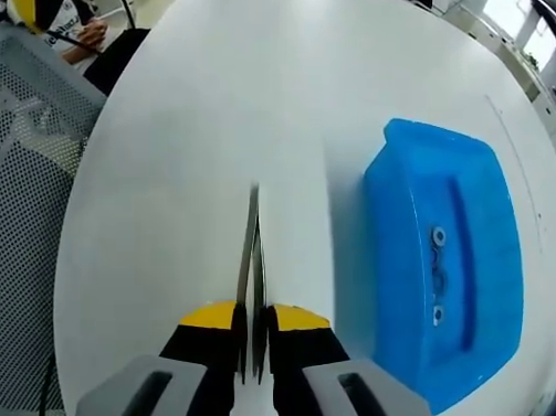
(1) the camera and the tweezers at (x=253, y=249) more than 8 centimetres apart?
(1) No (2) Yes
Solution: (2) Yes
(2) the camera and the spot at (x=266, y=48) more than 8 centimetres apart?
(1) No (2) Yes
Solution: (2) Yes
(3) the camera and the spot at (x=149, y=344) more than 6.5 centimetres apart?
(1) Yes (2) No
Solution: (1) Yes
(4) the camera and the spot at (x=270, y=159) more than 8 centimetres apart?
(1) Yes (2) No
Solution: (1) Yes
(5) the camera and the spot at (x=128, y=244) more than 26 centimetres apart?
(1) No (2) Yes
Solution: (1) No
